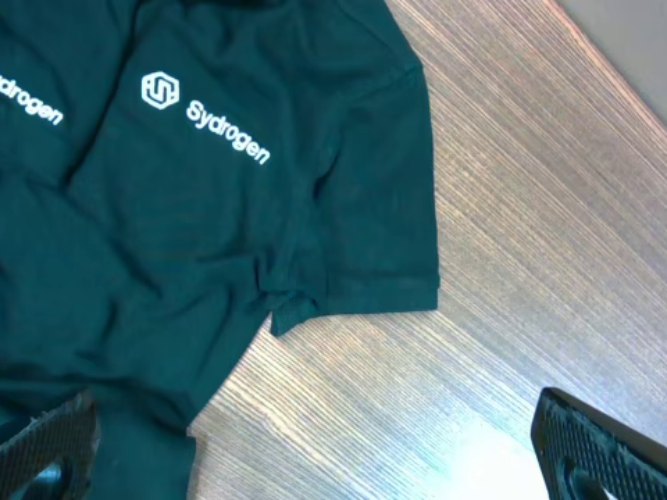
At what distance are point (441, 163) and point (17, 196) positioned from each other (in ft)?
0.897

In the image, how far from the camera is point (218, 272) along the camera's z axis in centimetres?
26.7

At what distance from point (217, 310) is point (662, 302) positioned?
14.03 inches

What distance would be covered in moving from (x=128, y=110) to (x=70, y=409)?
23.4 cm

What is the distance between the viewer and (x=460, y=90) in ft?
1.092

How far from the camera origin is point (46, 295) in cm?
25.7

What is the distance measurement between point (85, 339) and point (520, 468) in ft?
1.045

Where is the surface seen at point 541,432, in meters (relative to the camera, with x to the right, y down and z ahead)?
(0.043, 0.038, 0.093)

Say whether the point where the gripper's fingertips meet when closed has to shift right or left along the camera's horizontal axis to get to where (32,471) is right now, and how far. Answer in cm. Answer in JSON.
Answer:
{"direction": "left", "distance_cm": 4.6}

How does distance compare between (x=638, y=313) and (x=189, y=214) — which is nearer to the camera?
(x=189, y=214)

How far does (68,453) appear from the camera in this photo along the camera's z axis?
0.083 m

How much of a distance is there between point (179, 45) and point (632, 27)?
314 mm

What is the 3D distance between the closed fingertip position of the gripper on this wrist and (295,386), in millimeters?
213

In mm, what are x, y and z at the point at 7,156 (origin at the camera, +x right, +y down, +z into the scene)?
(-186, -53, 249)

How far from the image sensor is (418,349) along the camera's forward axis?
0.321 meters

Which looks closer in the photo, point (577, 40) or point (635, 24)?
point (635, 24)

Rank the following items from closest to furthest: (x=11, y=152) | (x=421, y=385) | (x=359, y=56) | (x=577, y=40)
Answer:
1. (x=11, y=152)
2. (x=359, y=56)
3. (x=421, y=385)
4. (x=577, y=40)

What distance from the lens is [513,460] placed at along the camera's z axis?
1.114ft

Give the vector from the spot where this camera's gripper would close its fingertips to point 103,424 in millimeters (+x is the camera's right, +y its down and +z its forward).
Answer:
(-123, 62, 147)

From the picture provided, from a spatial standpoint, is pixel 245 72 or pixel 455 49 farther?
pixel 455 49

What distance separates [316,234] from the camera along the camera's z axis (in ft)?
0.913

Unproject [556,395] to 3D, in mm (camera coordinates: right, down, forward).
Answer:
(44, 29, 90)

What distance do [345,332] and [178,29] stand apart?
22.2 cm

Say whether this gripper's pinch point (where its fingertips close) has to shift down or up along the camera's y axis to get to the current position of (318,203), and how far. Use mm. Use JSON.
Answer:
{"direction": "up", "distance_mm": 65}

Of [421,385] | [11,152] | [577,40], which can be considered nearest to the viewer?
[11,152]

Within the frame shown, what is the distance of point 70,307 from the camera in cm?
26.0

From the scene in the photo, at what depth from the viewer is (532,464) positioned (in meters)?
0.344
